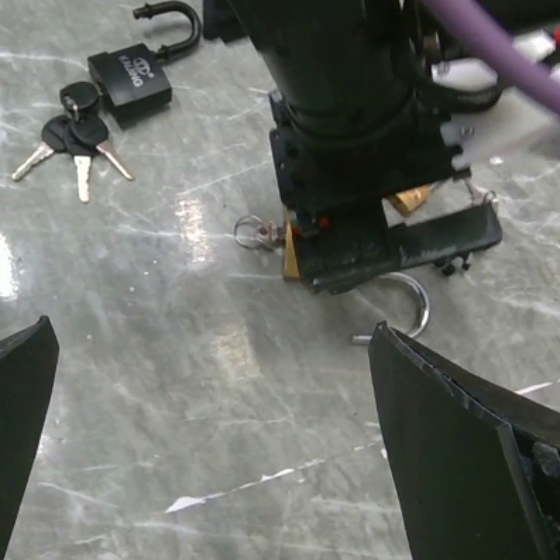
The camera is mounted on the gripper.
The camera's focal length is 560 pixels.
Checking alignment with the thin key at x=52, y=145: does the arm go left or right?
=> Left
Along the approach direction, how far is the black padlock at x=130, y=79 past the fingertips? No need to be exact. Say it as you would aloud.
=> Two hundred ninety-five millimetres
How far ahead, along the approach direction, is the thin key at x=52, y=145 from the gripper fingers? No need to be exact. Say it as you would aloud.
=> Two hundred fifty-eight millimetres
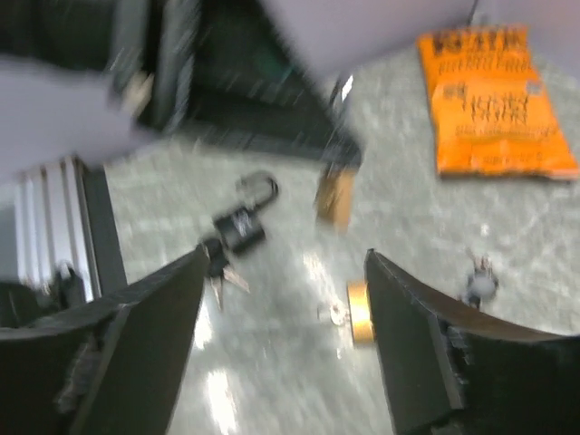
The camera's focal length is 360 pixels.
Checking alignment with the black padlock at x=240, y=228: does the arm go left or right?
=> Left
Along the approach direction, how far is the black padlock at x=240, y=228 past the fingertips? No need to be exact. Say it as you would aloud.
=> One hundred eighty-six millimetres
